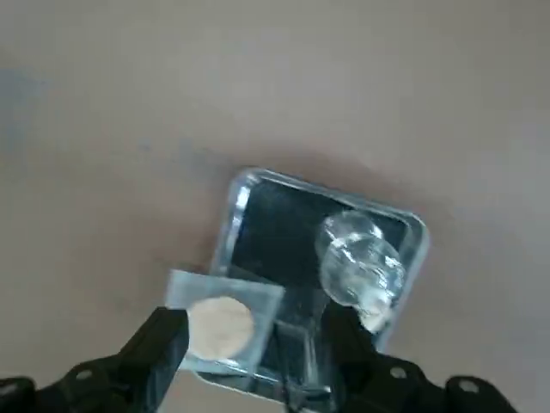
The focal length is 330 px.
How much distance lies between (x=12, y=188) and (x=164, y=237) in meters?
0.181

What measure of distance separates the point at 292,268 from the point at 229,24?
0.258 m

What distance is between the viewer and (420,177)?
34.2cm

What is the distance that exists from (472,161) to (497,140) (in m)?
0.030

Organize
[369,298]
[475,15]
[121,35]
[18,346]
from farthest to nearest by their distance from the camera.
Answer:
[18,346] → [121,35] → [475,15] → [369,298]

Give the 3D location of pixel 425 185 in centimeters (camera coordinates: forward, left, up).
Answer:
(34.4, -15.4, 2.5)

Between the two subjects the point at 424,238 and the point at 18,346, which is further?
the point at 18,346

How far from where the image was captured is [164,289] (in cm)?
39.0

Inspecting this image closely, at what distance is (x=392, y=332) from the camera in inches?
15.12

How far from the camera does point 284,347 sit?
0.397 metres

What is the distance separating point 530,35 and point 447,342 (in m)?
0.327

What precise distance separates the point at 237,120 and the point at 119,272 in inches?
8.82

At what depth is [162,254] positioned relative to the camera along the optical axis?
380 mm

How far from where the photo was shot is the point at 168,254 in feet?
1.245

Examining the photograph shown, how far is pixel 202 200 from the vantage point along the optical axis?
36.3 cm

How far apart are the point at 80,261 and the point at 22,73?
0.689 ft

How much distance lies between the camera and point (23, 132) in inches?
14.08

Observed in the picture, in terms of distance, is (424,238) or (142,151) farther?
(142,151)

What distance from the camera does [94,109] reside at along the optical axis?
34.7cm

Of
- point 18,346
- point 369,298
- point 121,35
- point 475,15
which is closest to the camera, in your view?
point 369,298

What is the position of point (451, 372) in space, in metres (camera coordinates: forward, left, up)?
(0.391, -0.207, -0.194)

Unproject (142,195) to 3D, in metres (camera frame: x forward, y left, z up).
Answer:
(0.366, 0.149, 0.016)

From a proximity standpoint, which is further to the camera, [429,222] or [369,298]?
[429,222]
